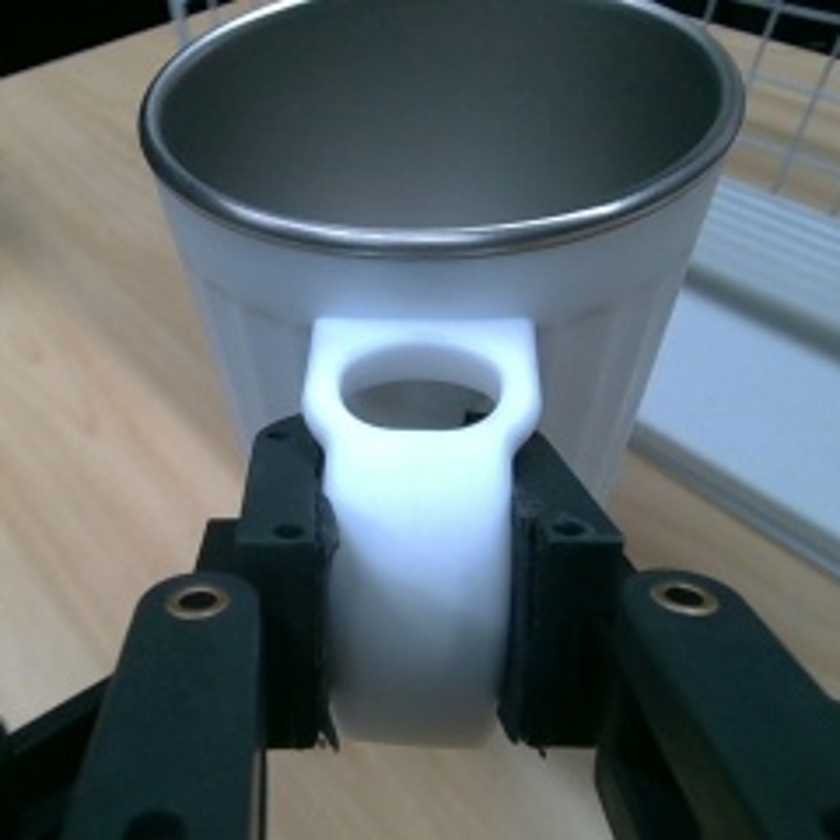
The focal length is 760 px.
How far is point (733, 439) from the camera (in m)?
0.234
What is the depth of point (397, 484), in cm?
7.7
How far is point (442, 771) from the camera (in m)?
0.188
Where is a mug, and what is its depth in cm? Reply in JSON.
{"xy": [407, 267], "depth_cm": 8.9}
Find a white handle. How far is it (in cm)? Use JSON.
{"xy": [418, 477], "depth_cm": 7.7}
